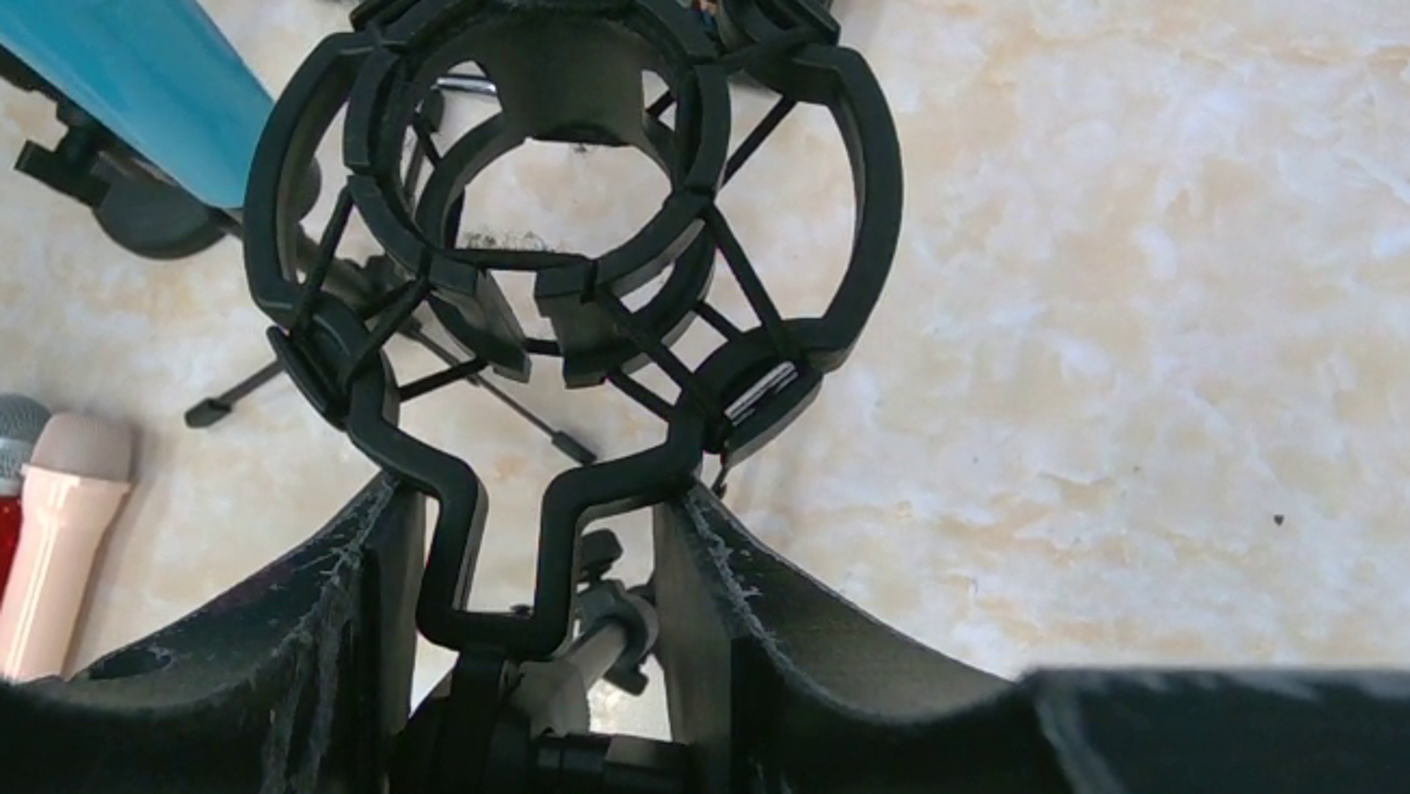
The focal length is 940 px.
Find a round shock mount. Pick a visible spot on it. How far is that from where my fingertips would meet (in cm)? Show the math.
Where the fingertips would meet: at (544, 477), depth: about 14.9 cm
Round shock mount: at (578, 5), depth: about 12.9 cm
Forward = object depth - fingertip depth = 12.9 - 14.9 = -2.0 cm
Right of the fingertips: about 0.5 cm
Down from the fingertips: about -6.8 cm
Total distance = sqrt(forward^2 + right^2 + down^2) = sqrt((-2.0)^2 + 0.5^2 + (-6.8)^2) = 7.1 cm
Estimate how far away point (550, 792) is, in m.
0.104
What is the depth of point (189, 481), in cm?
48.3
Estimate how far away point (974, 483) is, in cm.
39.2
